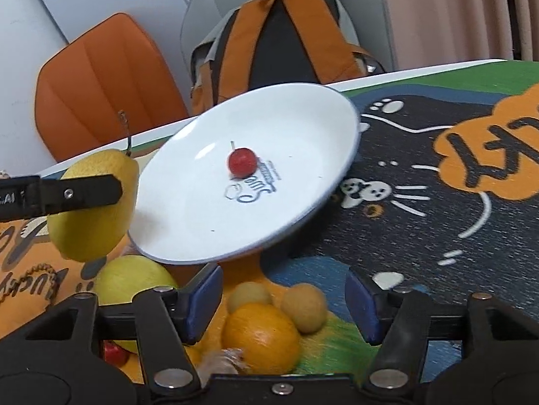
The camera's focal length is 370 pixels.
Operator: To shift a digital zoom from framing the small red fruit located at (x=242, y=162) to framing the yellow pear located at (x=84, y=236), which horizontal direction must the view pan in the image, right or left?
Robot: left
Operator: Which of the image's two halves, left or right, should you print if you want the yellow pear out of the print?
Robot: right
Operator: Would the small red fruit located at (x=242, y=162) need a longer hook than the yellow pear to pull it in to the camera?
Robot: yes
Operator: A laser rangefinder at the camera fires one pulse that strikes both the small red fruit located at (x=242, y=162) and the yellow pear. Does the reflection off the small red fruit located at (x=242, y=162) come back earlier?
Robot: no
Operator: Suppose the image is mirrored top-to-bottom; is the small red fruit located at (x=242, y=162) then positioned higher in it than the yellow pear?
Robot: no
